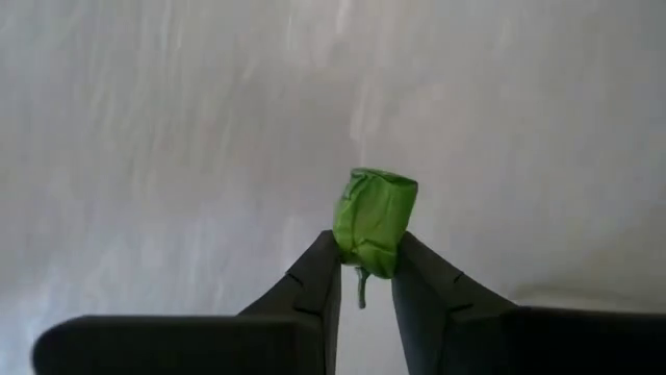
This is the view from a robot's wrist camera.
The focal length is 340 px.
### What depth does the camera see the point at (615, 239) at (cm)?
16.7 centimeters

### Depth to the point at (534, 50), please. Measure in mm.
140 millimeters

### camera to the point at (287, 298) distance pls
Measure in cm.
6.3 centimeters

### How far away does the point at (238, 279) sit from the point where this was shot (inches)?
5.7 inches

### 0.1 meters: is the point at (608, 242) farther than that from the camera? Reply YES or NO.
YES

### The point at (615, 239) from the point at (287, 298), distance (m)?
0.181 meters

